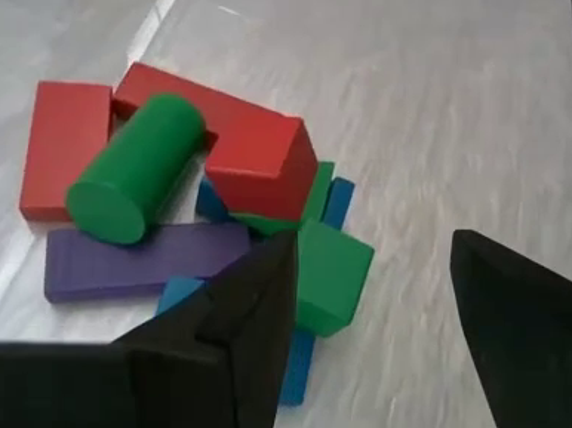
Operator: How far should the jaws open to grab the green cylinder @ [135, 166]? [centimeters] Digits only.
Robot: 2.9
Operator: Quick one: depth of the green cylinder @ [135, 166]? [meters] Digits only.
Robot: 0.173
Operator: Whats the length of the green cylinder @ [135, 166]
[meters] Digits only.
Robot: 0.066
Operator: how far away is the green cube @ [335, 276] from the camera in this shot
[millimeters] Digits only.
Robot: 170
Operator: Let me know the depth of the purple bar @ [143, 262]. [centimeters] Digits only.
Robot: 17.9
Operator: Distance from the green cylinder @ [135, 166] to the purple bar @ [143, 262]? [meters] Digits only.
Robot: 0.037
